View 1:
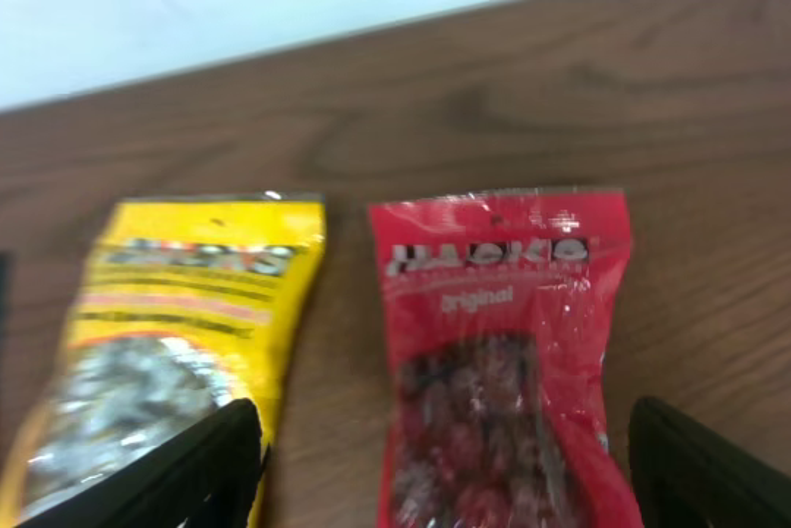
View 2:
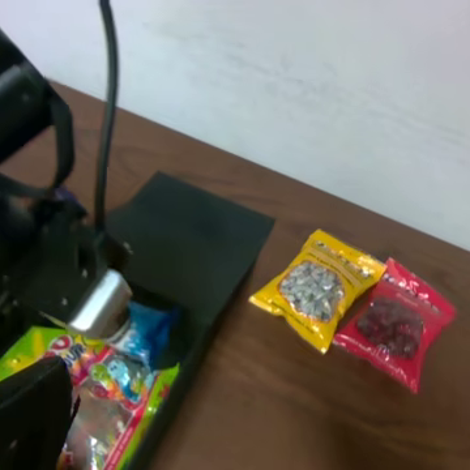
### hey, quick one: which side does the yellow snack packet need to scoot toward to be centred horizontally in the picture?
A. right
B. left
B. left

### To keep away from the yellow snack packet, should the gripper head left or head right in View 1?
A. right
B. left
A. right

